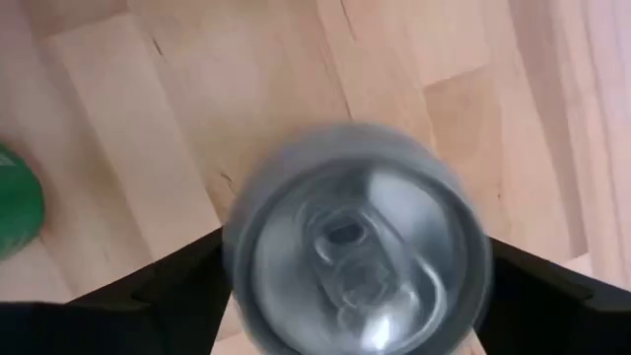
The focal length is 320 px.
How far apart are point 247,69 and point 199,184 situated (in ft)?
0.227

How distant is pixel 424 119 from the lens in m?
0.191

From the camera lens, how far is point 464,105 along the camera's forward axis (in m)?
0.194

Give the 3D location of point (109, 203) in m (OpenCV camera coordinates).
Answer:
(-0.112, 0.014, 0.174)

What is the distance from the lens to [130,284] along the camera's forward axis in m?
0.064

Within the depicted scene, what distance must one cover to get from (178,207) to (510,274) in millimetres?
162

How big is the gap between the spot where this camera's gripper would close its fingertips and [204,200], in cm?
10.2

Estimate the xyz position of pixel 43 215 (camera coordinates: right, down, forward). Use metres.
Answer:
(-0.141, 0.019, 0.165)

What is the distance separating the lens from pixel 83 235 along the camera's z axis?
17.5 centimetres

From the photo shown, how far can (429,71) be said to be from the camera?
0.612ft

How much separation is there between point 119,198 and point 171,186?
0.028m

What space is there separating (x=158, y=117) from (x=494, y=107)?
7.79 inches

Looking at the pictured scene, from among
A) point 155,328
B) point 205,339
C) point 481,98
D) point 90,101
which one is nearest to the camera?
point 155,328

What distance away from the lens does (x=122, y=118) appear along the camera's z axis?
16.7 centimetres

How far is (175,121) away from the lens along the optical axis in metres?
0.171

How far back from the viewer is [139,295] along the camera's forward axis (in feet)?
0.197

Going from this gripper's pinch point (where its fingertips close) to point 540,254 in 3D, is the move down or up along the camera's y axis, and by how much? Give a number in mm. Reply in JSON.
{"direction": "down", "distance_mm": 35}

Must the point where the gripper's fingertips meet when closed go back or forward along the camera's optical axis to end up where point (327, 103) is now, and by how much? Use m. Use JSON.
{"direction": "forward", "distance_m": 0.072}

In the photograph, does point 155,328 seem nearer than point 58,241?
Yes

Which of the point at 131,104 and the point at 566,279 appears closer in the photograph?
the point at 566,279

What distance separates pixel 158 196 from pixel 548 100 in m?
0.246

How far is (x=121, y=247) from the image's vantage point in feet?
0.588

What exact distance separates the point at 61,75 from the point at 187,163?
74mm

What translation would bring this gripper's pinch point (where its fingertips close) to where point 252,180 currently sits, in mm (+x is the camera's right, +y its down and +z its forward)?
(-45, -17, 74)

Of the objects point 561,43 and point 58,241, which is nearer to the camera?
point 58,241

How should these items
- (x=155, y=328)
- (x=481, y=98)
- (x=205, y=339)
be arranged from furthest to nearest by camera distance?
(x=481, y=98), (x=205, y=339), (x=155, y=328)

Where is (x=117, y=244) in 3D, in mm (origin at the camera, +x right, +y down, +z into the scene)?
(-110, 37, 179)
